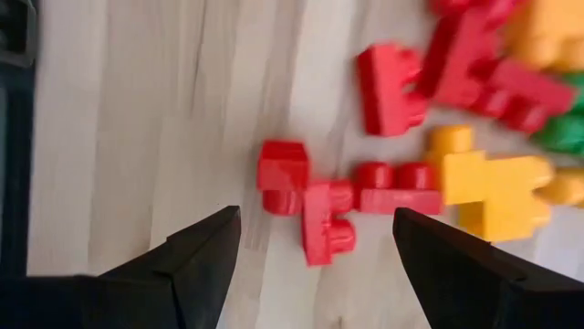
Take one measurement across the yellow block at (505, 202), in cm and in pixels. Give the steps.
True size ≈ 6.4 cm
Edges: (503, 240), (508, 159)
Size in the image = √((508 - 503)² + (240 - 159)²) = 81 px
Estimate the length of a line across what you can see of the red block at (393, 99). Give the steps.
True size ≈ 6.2 cm
Edges: (387, 42), (398, 134)
Size in the image = √((398 - 387)² + (134 - 42)²) = 93 px
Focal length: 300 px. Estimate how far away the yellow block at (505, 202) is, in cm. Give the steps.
Distance = focal length · true size / size in the image = 300 · 6.4 / 81 = 23.7 cm
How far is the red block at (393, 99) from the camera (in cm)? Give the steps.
Distance = focal length · true size / size in the image = 300 · 6.2 / 93 = 20.0 cm
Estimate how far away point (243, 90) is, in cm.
22.6
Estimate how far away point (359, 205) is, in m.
0.215
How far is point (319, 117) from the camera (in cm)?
23.4
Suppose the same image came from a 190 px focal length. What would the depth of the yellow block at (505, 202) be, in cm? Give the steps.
Distance = focal length · true size / size in the image = 190 · 6.4 / 81 = 15.0 cm
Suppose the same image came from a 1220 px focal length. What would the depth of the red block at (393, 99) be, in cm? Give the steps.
Distance = focal length · true size / size in the image = 1220 · 6.2 / 93 = 81.3 cm
